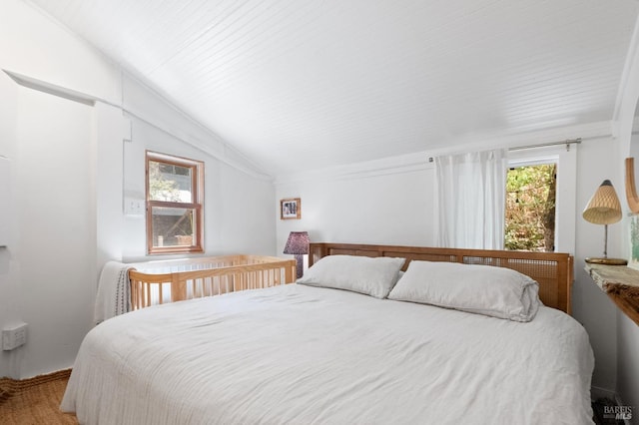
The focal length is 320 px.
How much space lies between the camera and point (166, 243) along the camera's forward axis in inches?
131

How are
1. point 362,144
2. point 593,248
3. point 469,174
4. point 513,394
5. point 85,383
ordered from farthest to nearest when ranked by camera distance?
point 362,144 → point 469,174 → point 593,248 → point 85,383 → point 513,394

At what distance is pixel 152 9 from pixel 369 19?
1.52 meters

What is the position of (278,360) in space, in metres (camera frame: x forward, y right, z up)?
(1.15, -0.15, -0.54)

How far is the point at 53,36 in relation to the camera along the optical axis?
8.38 feet

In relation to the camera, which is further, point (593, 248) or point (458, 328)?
point (593, 248)

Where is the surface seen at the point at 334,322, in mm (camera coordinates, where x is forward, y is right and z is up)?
(1634, 79, -565)

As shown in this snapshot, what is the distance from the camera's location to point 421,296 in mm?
2031

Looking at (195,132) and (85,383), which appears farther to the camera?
(195,132)

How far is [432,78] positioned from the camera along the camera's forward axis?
2145 mm

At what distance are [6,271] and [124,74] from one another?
1879 millimetres

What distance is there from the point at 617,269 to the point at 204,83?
3107 millimetres

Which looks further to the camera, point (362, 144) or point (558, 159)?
point (362, 144)

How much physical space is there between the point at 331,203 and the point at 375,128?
1.11m

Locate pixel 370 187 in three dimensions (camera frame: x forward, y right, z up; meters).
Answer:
(3.35, 0.54, 0.27)

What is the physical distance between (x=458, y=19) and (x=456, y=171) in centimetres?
128

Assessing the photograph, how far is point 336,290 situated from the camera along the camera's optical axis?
247 centimetres

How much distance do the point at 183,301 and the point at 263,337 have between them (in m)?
0.92

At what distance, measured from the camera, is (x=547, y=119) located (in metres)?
2.24

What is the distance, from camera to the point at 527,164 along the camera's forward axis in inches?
99.5

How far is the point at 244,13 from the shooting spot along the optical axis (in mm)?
2031

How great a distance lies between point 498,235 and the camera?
244cm

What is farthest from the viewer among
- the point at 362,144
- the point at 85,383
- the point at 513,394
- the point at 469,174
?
the point at 362,144
